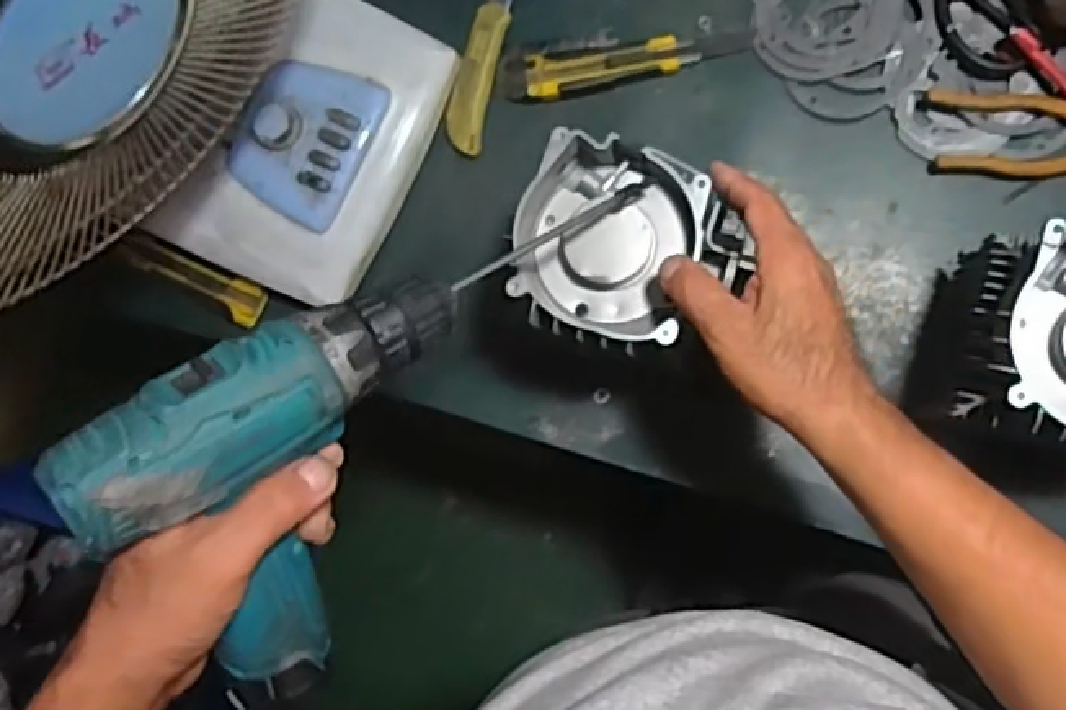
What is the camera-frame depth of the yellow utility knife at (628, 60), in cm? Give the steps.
Edges: (504, 74), (752, 44)
Real size across the view: about 20.2 cm
Size in pixels = sqrt((752 - 504)^2 + (74 - 44)^2) = 250 px
Focal length: about 910 px
Depth = focal length * real size / size in pixels = 910 * 20.2 / 250 = 73.5 cm
